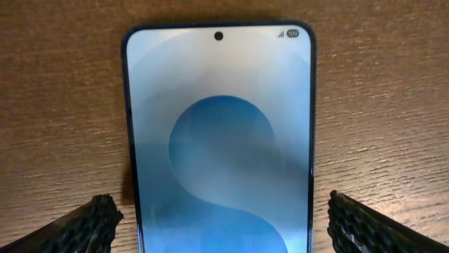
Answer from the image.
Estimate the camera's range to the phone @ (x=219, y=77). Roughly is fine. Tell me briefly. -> Depth: 90 mm.
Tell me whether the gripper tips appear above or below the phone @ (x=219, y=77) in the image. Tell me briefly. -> The gripper tips appear below the phone @ (x=219, y=77) in the image.
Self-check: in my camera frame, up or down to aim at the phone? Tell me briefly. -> The answer is up.
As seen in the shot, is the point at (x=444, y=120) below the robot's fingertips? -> No.
